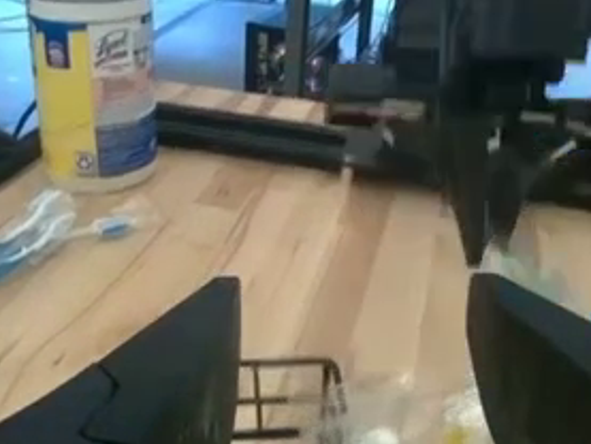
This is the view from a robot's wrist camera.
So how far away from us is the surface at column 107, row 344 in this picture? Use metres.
0.463 m
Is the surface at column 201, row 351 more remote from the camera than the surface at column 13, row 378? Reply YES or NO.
NO
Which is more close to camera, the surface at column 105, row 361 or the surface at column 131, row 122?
the surface at column 105, row 361
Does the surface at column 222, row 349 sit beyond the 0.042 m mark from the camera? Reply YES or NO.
YES
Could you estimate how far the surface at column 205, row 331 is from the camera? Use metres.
0.084 m
